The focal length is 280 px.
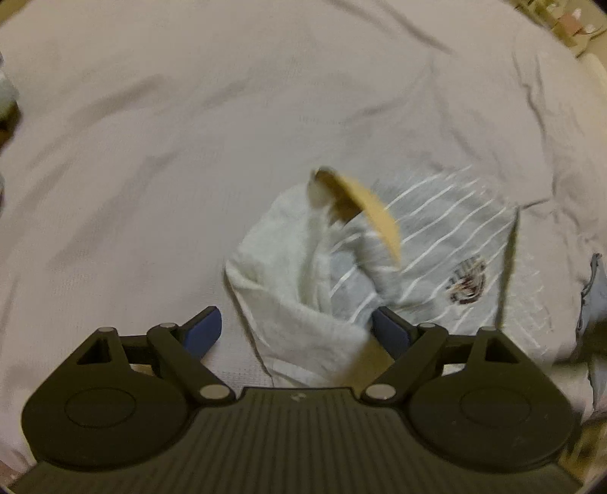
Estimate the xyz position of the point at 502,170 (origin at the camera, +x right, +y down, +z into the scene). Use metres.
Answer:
(0.296, -0.112, 0.326)

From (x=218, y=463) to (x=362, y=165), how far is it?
263mm

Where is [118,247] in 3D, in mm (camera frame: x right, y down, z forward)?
(-148, 0, 196)

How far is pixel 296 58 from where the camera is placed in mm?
284

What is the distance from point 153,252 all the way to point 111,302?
5.5 cm

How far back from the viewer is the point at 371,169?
0.262 metres

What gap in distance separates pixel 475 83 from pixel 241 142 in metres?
0.433

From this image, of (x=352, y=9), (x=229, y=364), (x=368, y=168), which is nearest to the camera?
(x=229, y=364)

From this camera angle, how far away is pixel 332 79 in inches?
11.26

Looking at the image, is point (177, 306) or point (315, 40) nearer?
point (177, 306)

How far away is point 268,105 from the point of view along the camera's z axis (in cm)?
26.0

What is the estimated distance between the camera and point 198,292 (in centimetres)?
20.3

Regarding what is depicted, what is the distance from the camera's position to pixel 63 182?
7.56 inches

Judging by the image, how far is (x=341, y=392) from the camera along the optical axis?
0.065m

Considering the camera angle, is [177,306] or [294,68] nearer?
[177,306]

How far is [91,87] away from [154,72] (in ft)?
0.268

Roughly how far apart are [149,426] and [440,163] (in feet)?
1.128

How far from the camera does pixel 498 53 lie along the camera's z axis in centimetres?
44.6

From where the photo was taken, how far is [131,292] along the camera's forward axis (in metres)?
0.191

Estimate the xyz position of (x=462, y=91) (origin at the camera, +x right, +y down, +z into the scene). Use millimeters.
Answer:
(259, -250, 348)

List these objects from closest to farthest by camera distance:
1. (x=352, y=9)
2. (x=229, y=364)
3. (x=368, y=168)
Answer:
(x=229, y=364) < (x=368, y=168) < (x=352, y=9)

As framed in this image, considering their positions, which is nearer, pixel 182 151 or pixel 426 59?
pixel 182 151

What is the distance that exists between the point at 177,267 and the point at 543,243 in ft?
1.571
